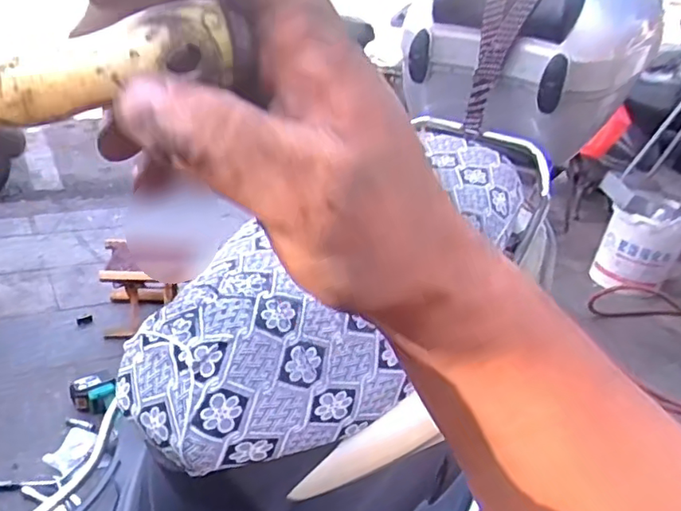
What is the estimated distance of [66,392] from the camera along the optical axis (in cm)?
147.3

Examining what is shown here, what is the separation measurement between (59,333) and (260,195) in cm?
180.1

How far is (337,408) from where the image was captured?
633mm

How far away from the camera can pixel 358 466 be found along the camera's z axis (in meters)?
0.70

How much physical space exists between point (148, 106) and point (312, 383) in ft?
1.61

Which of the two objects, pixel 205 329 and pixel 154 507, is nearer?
pixel 205 329

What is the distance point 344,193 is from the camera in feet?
0.51

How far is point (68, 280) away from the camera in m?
2.02

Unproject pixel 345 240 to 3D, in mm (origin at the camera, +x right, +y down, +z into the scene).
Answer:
(1, -4, 162)

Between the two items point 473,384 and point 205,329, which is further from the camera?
point 205,329

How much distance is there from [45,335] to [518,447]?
177.4 centimetres

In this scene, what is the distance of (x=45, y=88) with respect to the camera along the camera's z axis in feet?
0.55

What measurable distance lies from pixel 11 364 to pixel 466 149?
4.499 ft

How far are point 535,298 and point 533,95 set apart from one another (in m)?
0.84

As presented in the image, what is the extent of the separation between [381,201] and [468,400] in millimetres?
104

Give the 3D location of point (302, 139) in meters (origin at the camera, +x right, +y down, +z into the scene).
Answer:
(-0.011, -0.030, 0.156)

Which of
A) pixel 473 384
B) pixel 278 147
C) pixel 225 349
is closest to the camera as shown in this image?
pixel 278 147

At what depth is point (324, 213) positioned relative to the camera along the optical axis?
15.5cm

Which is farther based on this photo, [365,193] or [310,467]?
[310,467]

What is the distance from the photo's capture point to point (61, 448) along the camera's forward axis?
4.307 feet

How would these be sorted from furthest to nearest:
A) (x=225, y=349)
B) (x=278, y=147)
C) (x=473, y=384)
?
(x=225, y=349) > (x=473, y=384) > (x=278, y=147)

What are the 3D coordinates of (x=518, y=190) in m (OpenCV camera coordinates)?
(0.262, -0.093, 0.936)

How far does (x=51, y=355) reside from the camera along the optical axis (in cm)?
161.9
